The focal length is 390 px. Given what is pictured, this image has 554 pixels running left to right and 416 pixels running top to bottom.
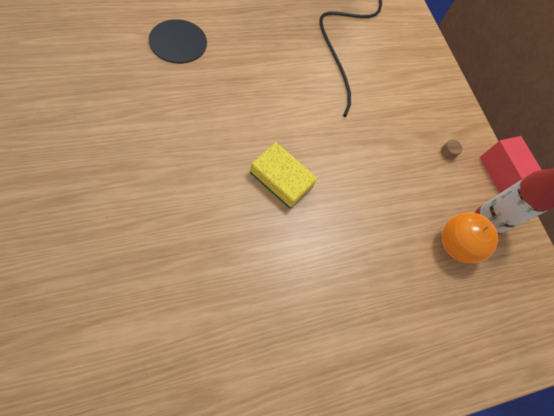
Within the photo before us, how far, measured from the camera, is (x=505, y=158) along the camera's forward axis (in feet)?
2.188

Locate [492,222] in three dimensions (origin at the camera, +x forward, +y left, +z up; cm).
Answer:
(63.0, -34.9, -2.3)

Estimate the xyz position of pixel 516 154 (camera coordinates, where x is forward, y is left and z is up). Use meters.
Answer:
(0.664, -0.408, 0.091)

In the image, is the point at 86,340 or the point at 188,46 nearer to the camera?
the point at 86,340

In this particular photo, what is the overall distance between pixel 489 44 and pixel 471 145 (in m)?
0.564

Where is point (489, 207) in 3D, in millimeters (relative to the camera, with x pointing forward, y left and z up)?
(630, -344, 1)

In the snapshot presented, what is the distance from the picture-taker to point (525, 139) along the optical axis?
3.420 ft

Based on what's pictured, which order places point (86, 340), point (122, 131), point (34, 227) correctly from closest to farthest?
point (86, 340), point (34, 227), point (122, 131)

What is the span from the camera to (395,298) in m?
0.587

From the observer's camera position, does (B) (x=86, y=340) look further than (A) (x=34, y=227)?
No

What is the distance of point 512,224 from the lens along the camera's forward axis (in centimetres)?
61.3

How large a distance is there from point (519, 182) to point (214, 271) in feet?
1.535

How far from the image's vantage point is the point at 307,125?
2.265ft

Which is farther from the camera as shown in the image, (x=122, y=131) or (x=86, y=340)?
(x=122, y=131)

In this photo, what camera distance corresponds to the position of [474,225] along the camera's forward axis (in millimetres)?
576

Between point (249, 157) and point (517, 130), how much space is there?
0.824 metres

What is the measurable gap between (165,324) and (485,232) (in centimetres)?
47.3

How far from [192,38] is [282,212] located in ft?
1.238

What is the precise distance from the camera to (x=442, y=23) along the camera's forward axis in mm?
1269

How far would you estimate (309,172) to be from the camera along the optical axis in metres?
0.615

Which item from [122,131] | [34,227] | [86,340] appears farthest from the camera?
[122,131]

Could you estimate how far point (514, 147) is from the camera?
2.198ft

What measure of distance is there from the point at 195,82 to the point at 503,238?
59.5 cm
